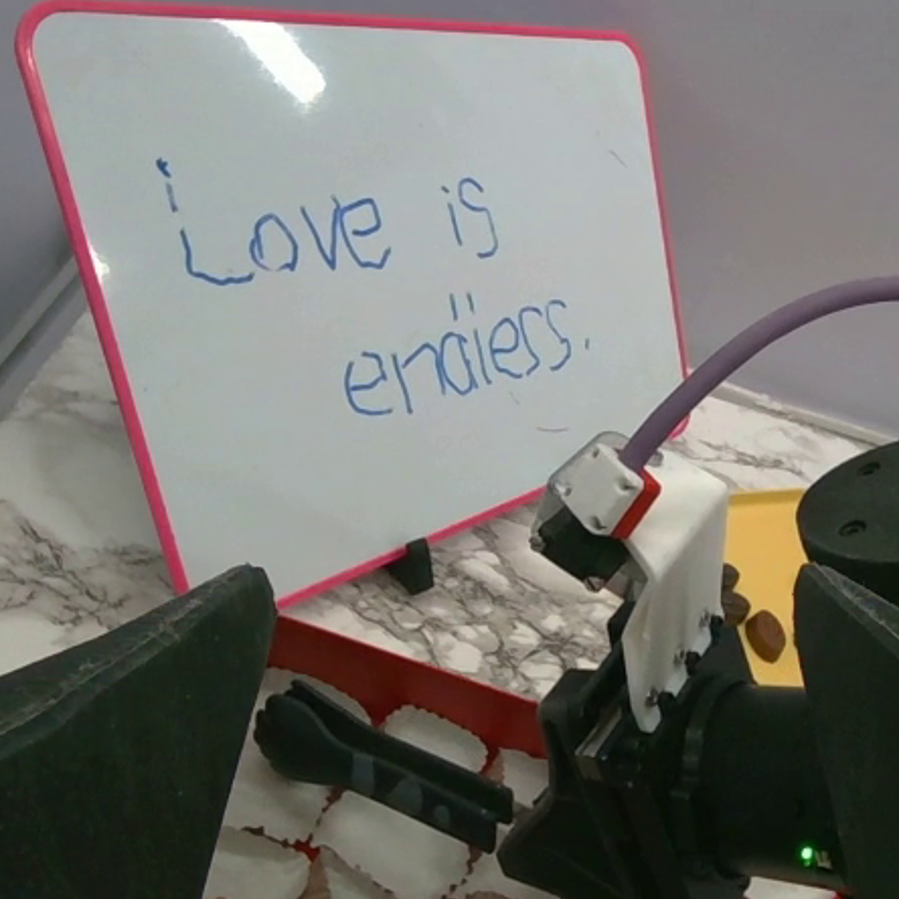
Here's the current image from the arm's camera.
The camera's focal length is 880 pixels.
How far does the arm still need to advance before the fingertips are even with the red tray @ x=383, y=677?
12.4 centimetres
left or right for the red tray
left
